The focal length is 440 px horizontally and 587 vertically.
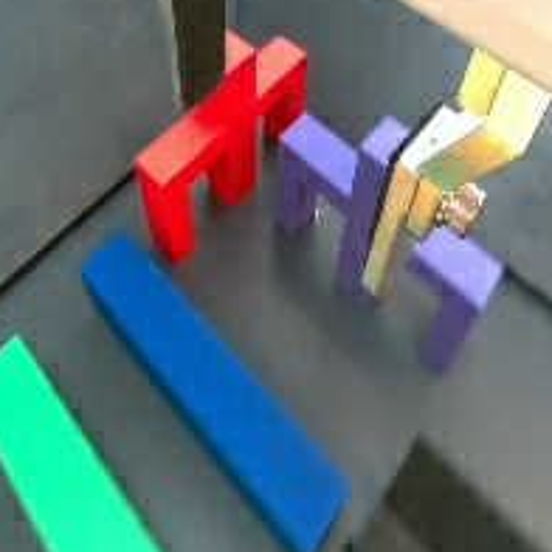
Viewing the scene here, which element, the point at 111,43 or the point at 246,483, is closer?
the point at 246,483

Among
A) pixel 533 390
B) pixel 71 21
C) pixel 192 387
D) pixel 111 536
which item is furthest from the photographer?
pixel 71 21

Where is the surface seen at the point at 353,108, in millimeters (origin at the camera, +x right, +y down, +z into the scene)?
(69, -113, 395)

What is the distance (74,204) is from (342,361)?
22.7cm

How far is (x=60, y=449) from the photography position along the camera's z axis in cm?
23.8

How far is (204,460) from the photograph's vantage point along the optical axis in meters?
0.276

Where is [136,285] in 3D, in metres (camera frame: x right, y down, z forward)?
(-0.092, 0.005, 0.286)

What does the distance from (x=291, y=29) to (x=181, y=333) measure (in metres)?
0.258

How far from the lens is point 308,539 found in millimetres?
225

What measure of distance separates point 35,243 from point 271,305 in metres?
0.185

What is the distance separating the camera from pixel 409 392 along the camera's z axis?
303 millimetres

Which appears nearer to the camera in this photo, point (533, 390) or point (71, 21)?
point (533, 390)

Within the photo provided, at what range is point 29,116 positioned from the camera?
1.052ft

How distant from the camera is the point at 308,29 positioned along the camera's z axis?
15.96 inches

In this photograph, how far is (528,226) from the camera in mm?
335

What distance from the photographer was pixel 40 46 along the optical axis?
0.324 metres

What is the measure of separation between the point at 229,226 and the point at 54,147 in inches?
5.69

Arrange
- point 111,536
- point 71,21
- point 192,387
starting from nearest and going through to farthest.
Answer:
1. point 111,536
2. point 192,387
3. point 71,21

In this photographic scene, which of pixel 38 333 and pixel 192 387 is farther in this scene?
pixel 38 333

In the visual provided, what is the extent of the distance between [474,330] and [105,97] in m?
0.319

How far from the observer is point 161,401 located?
0.956 feet

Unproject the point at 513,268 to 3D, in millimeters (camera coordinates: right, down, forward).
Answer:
(180, -4, 341)

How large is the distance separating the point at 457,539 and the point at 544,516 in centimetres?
6.7
